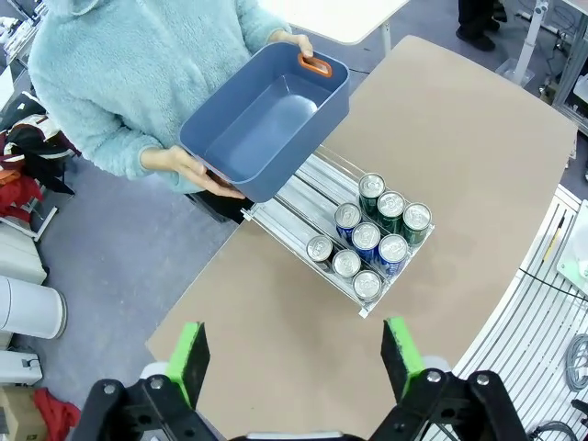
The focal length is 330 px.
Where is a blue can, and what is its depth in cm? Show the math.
Position in the image: (366, 233)
Edge pixels: (353, 243), (378, 243)
Size in the image = 378 - 353 = 25 px
Physical size ≈ 4.6 cm
Distance from the camera = focal length * physical size / size in the image = 330 * 4.6 / 25 = 60.7 cm
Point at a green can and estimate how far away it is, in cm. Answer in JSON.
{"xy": [372, 186], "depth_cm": 60.6}
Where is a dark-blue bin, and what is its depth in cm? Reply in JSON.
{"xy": [266, 119], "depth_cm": 61.4}
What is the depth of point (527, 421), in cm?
58.3
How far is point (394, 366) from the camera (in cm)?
12.1
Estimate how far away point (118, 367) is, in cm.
172.1
